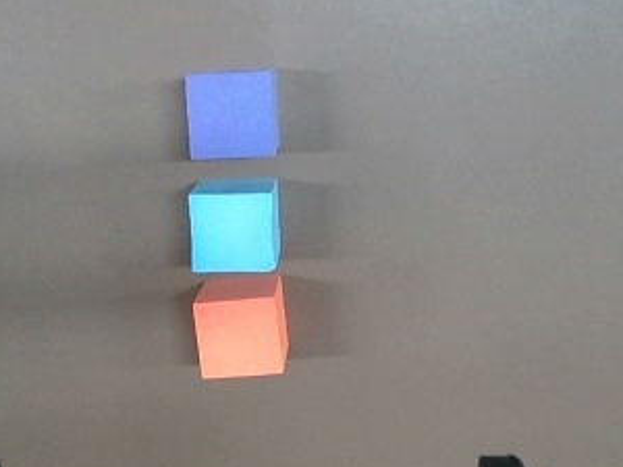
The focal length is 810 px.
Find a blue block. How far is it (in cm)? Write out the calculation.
Position in the image: (233, 212)
Edges: (234, 179), (234, 270)
Span in pixels = 270 - 179 = 91 px
Physical span ≈ 6.9 cm
Depth = focal length * physical span / span in pixels = 810 * 6.9 / 91 = 61.4 cm
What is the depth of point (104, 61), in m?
0.629
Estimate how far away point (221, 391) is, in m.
0.675
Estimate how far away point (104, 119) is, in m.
0.637
